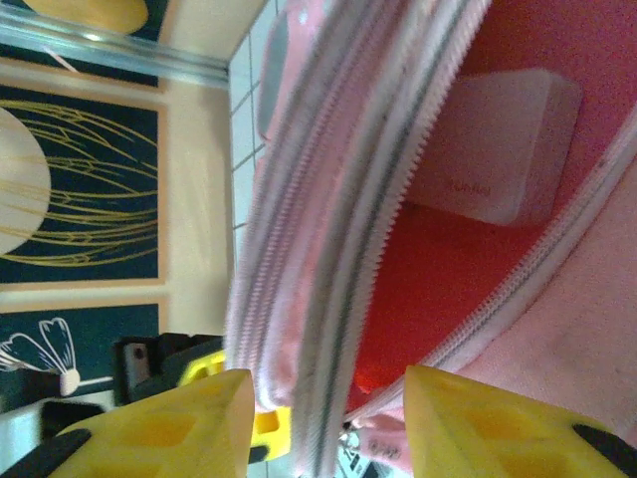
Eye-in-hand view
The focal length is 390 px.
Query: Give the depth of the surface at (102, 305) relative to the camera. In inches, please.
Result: 25.1
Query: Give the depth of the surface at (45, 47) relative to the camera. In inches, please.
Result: 24.8
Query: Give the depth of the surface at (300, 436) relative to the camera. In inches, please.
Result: 4.0
